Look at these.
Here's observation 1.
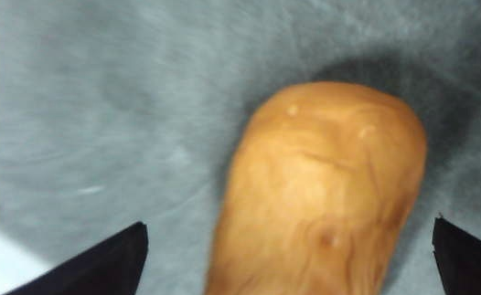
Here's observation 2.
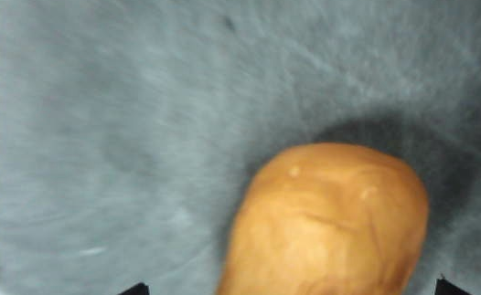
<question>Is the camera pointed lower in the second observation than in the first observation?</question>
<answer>no</answer>
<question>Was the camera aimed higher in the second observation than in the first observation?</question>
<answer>yes</answer>
